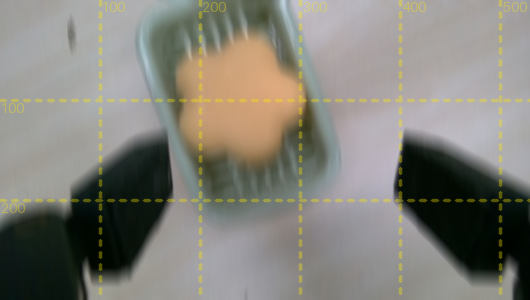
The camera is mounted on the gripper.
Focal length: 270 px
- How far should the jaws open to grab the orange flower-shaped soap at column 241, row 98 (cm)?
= 6.5
